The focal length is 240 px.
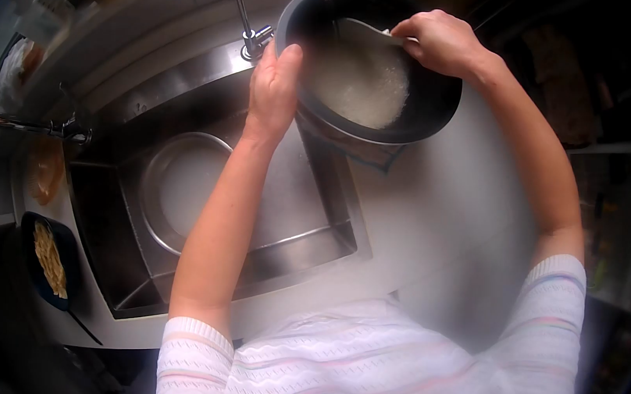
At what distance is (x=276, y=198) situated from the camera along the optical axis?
56.4cm

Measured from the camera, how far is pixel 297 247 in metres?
0.57

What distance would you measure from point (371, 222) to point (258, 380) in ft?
0.99

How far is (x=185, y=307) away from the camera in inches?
8.53

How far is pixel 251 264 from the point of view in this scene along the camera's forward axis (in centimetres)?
58.0

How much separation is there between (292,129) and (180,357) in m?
0.51

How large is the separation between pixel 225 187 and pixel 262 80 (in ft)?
0.37

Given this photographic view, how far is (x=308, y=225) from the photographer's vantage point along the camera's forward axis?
1.853 ft

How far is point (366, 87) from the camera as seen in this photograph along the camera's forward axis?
13.97 inches

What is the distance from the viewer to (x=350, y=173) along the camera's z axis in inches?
15.44

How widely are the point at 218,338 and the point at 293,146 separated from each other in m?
0.44

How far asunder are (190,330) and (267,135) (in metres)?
0.21

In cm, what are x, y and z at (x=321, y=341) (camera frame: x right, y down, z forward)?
(0.8, 15.9, 23.2)

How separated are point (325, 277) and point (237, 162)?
0.835 feet

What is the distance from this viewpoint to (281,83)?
0.673 feet

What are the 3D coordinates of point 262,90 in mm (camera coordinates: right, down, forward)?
(-49, -100, 206)

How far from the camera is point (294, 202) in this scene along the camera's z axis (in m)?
0.56

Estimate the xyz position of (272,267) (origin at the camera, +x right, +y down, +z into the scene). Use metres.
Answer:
(-0.107, 0.176, 0.577)
